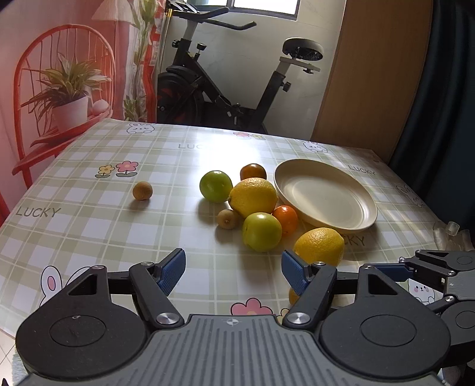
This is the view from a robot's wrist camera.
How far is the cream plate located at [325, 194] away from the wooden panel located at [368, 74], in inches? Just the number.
20.1

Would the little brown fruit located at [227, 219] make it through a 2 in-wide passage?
Yes

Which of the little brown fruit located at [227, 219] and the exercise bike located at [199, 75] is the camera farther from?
exercise bike

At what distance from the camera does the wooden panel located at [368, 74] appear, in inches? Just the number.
21.1

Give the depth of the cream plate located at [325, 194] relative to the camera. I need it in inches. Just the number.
14.8

